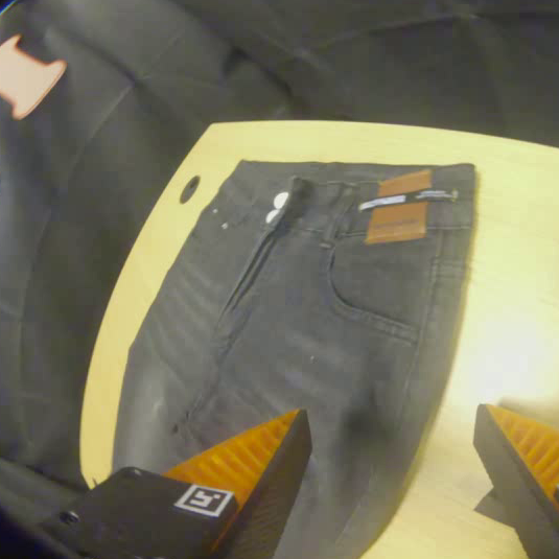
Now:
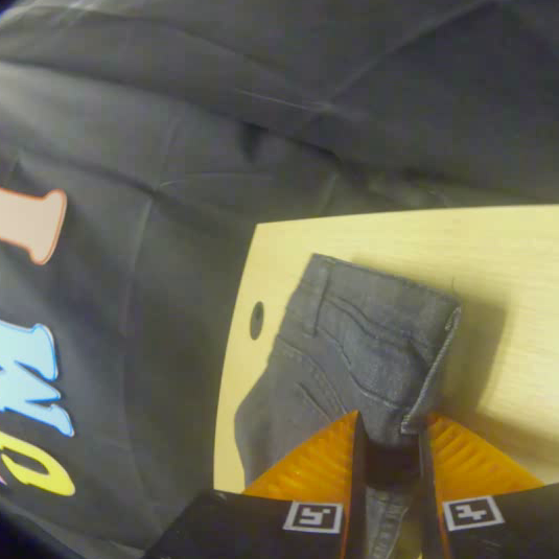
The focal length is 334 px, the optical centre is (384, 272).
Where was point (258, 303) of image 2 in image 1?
[195, 177]
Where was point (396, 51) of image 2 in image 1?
[375, 28]
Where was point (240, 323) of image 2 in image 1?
[170, 195]
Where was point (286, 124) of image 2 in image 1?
[266, 58]
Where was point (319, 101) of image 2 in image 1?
[301, 47]
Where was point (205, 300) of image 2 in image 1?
[136, 183]
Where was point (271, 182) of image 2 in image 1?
[230, 100]
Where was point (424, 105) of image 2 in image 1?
[377, 72]
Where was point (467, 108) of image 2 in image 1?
[407, 83]
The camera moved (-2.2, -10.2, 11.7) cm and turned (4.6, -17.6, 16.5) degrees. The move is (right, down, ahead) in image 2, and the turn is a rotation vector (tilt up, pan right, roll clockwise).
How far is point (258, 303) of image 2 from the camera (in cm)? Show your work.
Same point in image 1: (195, 177)
Lens distortion: too large to triangulate
Estimated depth ≈ 45.3 cm
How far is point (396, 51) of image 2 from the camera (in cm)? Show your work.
Same point in image 1: (375, 28)
Lens distortion: too large to triangulate
Estimated depth ≈ 32.1 cm
